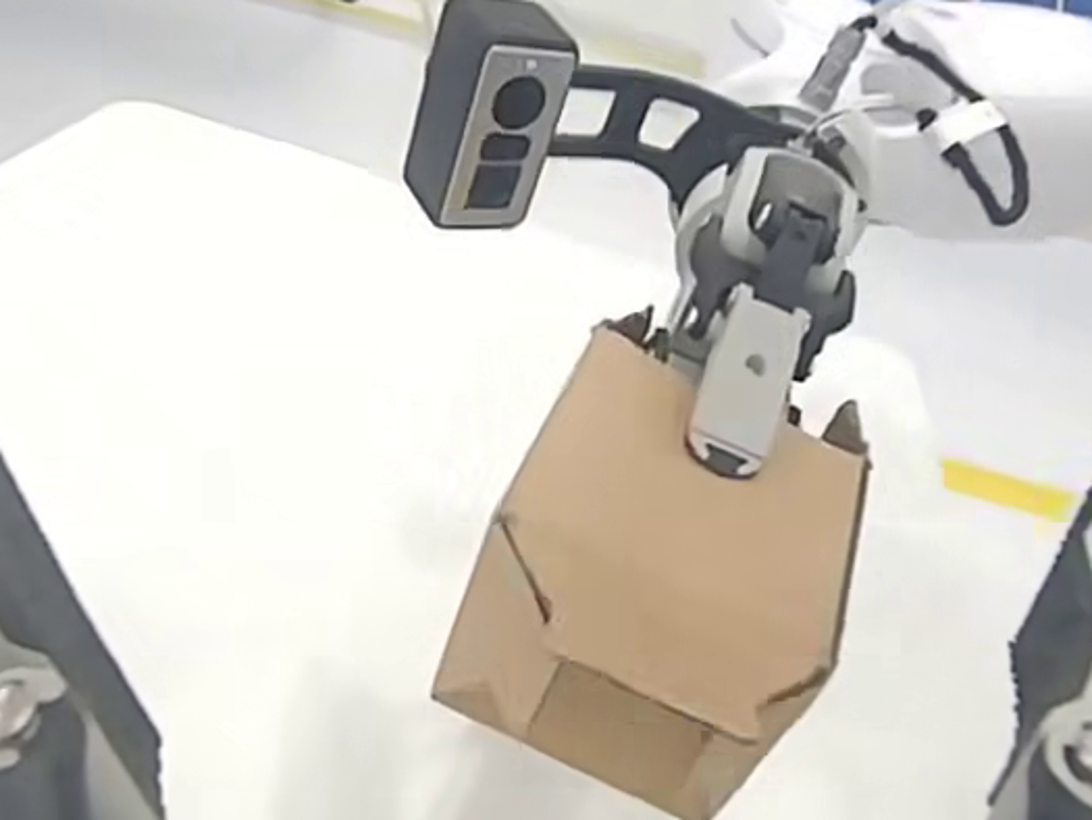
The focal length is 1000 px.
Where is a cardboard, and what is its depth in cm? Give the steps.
Position in the image: (647, 625)
Endpoints: (507, 492), (838, 649)
Apparent span = sqrt((838 - 507)^2 + (649 - 492)^2) = 366 px
True span: about 8.3 cm
Distance from the camera = focal length * true span / apparent span = 1000 * 8.3 / 366 = 22.7 cm
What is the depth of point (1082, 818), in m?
0.078
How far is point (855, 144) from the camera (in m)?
0.340
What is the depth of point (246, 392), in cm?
48.6
